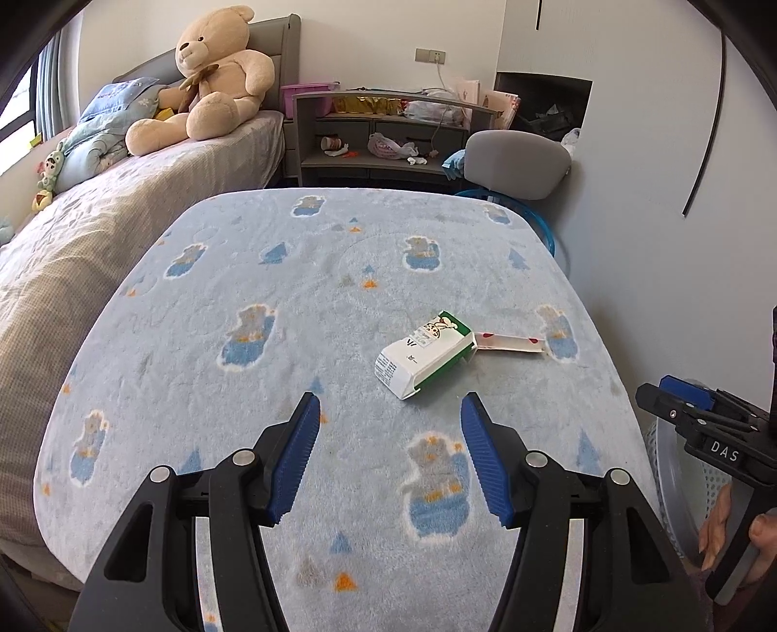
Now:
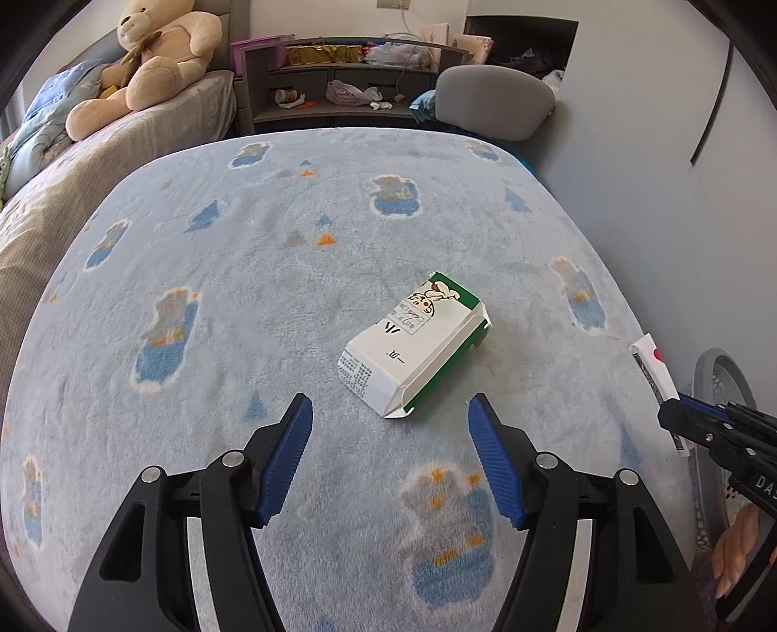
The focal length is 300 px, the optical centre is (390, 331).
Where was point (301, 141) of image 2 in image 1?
[350, 199]
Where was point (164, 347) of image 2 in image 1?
[247, 343]
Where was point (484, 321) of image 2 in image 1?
[472, 343]
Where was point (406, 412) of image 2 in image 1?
[414, 392]
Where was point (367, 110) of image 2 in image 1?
[404, 165]
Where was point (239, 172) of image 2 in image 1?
[300, 221]
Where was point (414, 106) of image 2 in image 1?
[446, 164]
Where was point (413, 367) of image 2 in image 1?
[422, 366]
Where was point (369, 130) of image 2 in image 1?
[404, 193]
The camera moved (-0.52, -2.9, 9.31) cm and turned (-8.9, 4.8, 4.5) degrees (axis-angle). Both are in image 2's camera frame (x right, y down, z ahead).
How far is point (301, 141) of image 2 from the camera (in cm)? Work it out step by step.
Same point in image 1: (350, 199)
Lens distortion: too large to triangulate
Estimated depth ≈ 35.7 cm
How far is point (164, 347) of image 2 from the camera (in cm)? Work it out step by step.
Same point in image 1: (247, 343)
Lens distortion: too large to triangulate
Estimated depth ≈ 16.7 cm
